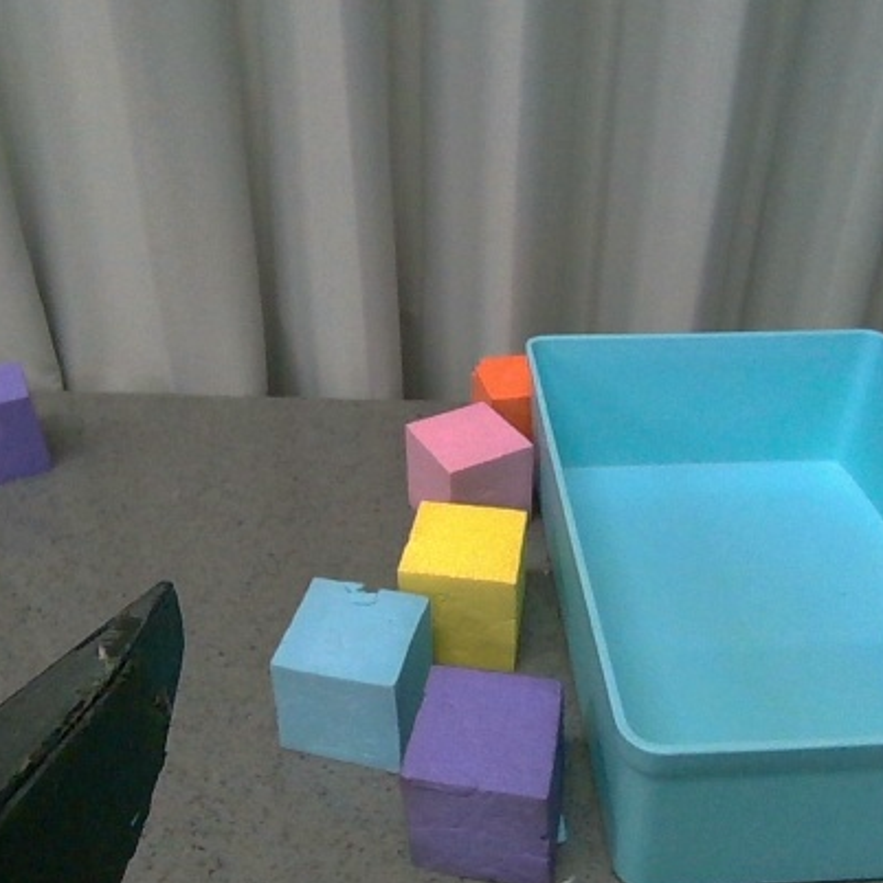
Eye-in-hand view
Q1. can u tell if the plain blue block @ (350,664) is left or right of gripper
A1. left

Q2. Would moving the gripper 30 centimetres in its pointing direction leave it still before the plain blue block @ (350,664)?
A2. nope

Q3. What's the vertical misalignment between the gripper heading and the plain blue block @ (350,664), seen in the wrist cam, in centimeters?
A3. down 22.4

